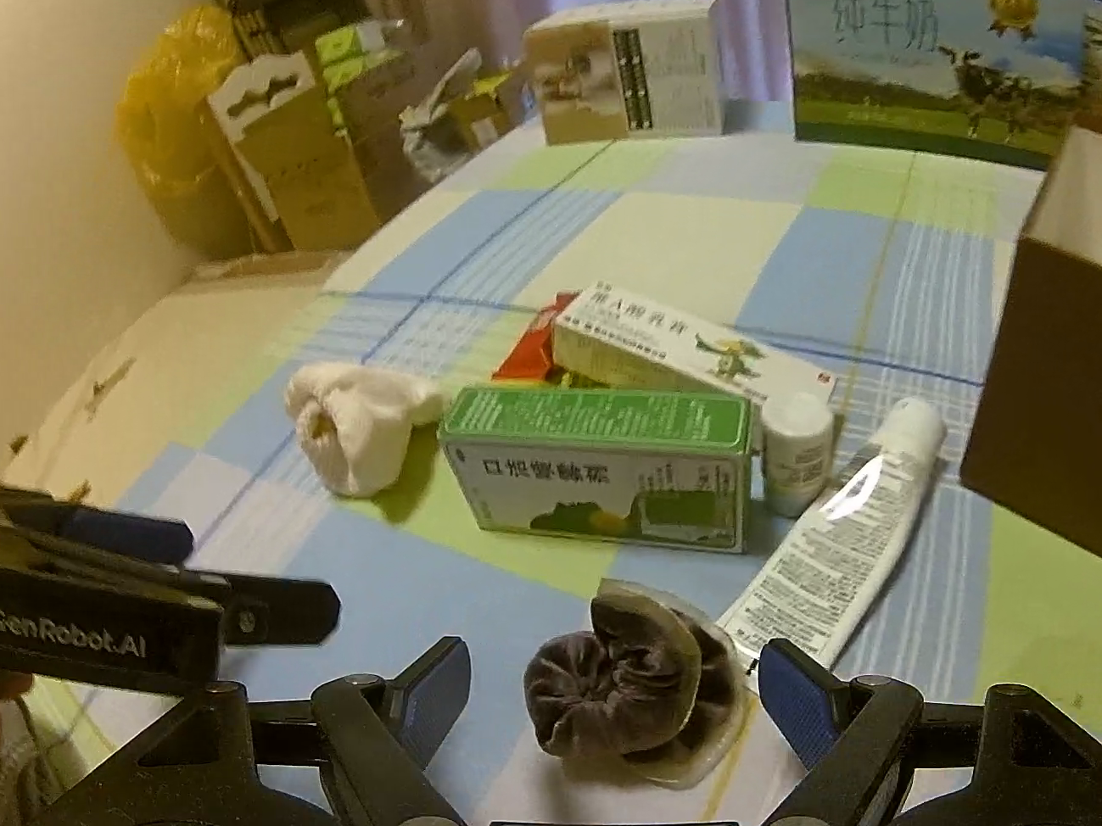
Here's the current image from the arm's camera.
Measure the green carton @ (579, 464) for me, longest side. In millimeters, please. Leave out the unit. 114
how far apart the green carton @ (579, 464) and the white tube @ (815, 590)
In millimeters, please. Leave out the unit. 96
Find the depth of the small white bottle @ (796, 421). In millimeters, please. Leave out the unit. 223
